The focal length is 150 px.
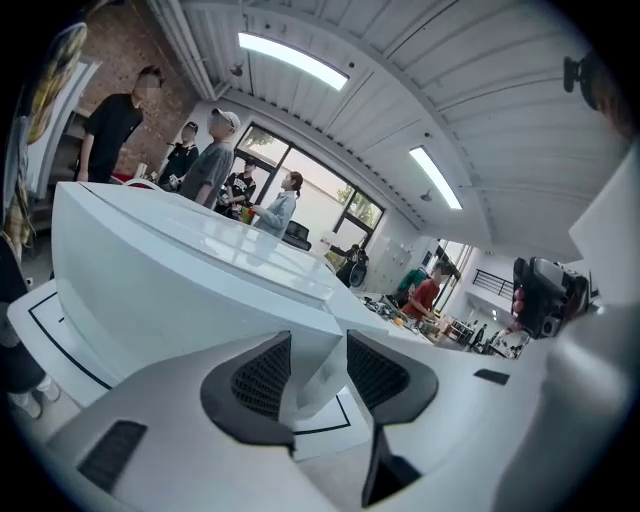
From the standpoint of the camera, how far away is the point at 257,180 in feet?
8.936

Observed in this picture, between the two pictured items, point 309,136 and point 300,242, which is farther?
point 309,136

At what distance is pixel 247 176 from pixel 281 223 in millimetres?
1437

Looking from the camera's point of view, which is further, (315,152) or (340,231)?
(340,231)

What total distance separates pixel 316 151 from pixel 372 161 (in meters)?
1.126

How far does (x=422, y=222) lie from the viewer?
3.751 m

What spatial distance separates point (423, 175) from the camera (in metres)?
2.122

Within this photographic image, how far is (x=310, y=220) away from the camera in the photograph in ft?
10.743

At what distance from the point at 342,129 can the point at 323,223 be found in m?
1.918

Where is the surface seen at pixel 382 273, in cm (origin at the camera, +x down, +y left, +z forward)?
(38.7, -150.5, 345.0)

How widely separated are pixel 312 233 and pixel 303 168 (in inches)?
56.20

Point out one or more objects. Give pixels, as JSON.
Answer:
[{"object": "microwave", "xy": [179, 270]}]

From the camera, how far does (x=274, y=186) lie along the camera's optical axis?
9.369 feet

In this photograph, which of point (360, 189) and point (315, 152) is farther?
point (360, 189)

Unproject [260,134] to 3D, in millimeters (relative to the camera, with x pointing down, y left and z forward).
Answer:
(-2480, 1188, 2435)

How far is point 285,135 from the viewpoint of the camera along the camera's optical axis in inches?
97.82

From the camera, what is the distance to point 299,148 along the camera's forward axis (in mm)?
2732

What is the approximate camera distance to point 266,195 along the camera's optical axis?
2865 millimetres
